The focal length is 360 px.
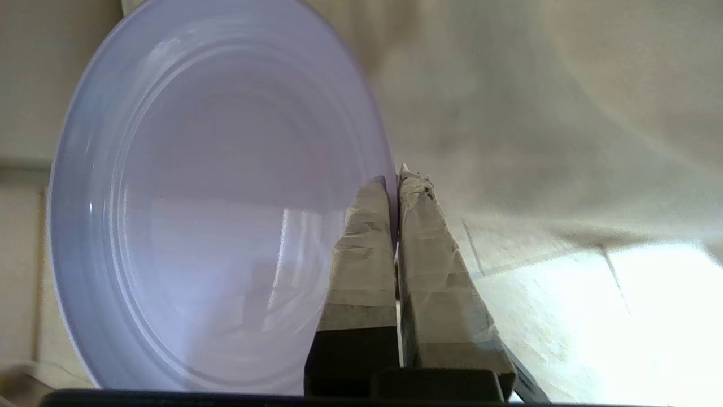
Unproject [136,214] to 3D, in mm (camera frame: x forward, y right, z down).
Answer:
(203, -128, 5)

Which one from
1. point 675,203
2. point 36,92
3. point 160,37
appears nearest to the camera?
point 675,203

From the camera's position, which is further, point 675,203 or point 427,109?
point 427,109

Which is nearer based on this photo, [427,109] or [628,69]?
[628,69]

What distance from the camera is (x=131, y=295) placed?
0.658 feet

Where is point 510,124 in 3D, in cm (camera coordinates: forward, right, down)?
(16.3, 6.5, -3.6)

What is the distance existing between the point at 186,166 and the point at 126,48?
6.2 centimetres

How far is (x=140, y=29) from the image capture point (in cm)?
17.1

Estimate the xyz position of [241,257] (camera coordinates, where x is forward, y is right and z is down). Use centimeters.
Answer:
(18.5, -6.3, 2.7)

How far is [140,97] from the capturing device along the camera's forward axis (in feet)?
0.623

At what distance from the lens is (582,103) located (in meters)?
0.146

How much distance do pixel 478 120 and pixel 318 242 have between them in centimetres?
9.3

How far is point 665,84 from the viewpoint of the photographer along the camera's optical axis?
0.132 metres

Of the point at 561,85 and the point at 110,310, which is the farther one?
the point at 110,310

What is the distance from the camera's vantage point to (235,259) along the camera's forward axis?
18.6 centimetres

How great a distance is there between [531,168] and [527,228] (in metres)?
0.033

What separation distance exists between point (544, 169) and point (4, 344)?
1.727 metres

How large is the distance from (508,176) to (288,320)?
0.407 feet

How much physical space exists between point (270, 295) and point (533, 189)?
13.4 centimetres

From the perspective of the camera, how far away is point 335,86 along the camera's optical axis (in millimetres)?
149

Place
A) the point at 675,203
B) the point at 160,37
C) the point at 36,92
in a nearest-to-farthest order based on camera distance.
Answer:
the point at 675,203
the point at 160,37
the point at 36,92

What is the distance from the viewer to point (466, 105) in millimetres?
171

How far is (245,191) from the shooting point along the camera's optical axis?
0.599 feet
